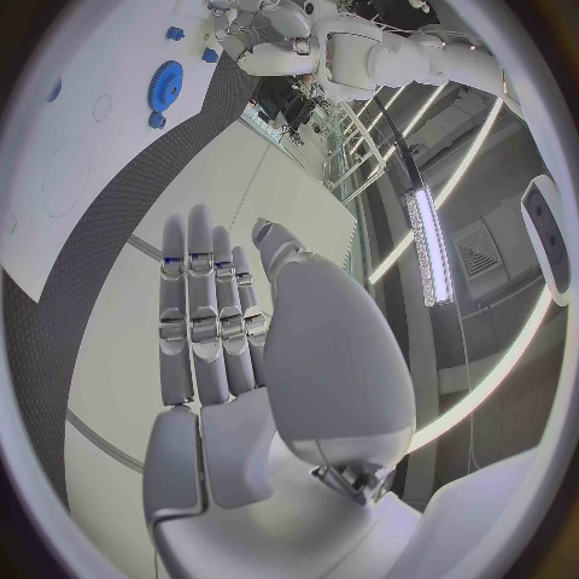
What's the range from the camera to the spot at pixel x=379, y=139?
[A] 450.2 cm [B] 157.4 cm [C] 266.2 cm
C
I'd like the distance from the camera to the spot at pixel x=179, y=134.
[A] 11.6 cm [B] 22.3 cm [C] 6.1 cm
B
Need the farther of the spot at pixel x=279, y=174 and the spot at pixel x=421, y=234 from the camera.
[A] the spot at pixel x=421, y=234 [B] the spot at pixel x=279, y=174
B
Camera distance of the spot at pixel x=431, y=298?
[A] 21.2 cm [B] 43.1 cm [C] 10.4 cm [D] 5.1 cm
B
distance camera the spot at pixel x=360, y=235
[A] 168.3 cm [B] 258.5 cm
B
